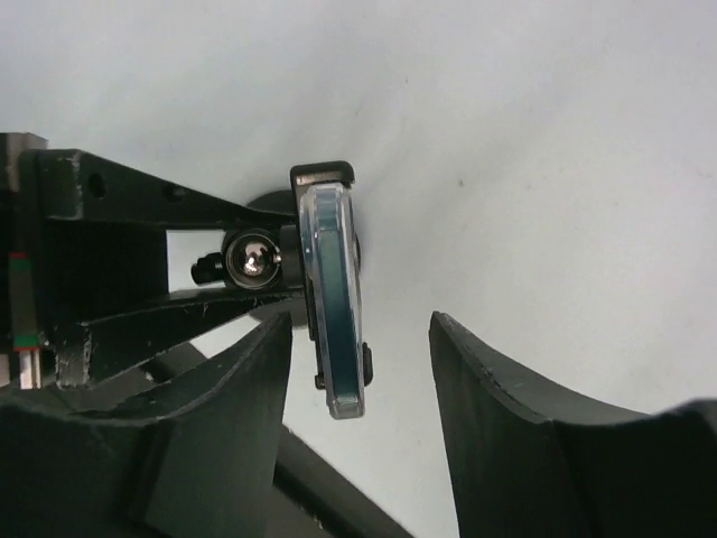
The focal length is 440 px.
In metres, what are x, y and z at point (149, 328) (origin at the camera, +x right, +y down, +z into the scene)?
(-0.079, 0.022, 0.162)

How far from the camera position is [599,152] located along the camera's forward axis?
36.6 cm

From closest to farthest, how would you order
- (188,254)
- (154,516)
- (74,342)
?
1. (154,516)
2. (74,342)
3. (188,254)

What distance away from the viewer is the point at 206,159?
0.36 m

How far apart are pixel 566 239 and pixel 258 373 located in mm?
330

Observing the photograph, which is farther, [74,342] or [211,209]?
[211,209]

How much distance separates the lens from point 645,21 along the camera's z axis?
368mm

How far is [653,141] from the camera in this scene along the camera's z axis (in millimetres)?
367

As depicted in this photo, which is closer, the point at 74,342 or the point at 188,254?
the point at 74,342

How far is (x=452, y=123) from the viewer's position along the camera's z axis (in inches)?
14.35

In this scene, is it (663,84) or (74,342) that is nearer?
(74,342)

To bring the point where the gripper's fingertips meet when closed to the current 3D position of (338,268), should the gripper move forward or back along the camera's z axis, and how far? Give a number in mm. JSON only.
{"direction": "back", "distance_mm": 22}

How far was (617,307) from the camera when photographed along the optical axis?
14.37 inches

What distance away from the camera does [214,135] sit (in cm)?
36.2

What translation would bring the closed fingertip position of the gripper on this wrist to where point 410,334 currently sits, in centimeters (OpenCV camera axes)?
(4.1, 3.6, 21.4)

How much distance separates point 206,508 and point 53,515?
0.117 feet

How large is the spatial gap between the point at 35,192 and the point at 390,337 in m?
0.27

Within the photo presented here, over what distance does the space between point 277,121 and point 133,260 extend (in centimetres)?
22.9

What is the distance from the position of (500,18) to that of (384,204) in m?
0.18

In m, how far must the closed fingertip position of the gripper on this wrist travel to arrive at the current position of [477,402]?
0.07

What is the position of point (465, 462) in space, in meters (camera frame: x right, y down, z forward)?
(0.024, 0.044, 0.101)

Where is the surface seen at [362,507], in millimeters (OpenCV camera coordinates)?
(0, 198, 367)

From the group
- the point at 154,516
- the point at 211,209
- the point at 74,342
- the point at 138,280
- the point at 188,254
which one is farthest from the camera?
the point at 188,254

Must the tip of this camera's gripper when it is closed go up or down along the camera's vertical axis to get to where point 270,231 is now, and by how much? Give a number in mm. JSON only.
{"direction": "up", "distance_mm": 35}

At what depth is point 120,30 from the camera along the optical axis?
36.2cm

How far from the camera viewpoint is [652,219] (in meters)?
0.37

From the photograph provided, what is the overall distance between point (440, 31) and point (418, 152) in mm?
104
